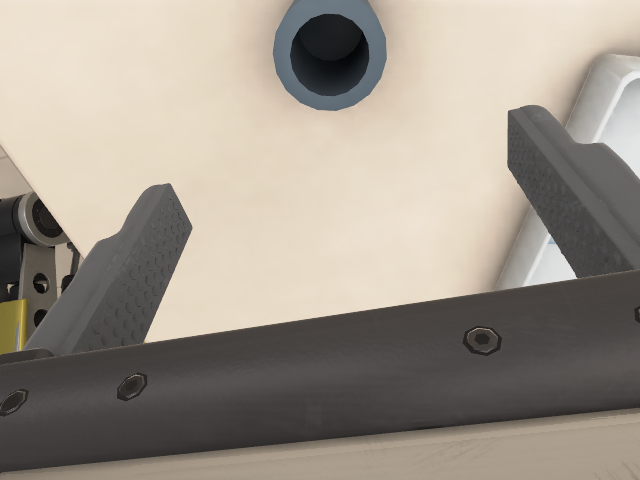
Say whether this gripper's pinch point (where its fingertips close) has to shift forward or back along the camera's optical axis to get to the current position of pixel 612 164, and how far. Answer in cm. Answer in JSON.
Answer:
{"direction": "back", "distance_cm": 5.0}

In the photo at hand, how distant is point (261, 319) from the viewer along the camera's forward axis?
1.307 ft

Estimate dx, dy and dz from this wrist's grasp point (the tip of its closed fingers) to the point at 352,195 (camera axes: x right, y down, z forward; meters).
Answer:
(0.018, -0.009, 0.168)

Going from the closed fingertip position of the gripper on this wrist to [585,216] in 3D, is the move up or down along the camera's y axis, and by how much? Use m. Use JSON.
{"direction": "down", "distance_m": 0.017}

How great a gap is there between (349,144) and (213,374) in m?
0.247

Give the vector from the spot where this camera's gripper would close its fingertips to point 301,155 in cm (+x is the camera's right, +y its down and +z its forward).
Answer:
(-1.7, -3.4, 15.0)

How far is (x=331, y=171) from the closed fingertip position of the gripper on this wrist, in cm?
15.8

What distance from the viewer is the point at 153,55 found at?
264 millimetres

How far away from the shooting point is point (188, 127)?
29.1 centimetres

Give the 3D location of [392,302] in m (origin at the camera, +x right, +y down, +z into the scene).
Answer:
(0.062, 0.053, 0.382)

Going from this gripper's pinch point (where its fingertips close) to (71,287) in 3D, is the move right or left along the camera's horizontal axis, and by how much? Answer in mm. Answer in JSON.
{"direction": "left", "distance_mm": 69}

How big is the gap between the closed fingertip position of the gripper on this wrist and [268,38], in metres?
0.145

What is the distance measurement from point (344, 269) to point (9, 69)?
25.9cm

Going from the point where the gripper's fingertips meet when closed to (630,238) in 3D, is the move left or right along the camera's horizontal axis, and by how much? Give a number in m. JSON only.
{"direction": "right", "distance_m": 0.053}

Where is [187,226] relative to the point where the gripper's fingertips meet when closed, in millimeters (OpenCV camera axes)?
(-52, 17, 9)

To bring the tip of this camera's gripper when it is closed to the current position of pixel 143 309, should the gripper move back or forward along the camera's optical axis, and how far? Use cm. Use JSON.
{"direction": "back", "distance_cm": 2.6}

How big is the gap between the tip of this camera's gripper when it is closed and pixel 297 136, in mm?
150

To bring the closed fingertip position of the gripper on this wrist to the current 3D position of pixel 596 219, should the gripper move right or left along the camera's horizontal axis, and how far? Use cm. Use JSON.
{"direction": "right", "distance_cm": 5.0}

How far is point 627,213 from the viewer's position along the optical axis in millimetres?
87

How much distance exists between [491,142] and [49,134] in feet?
0.951
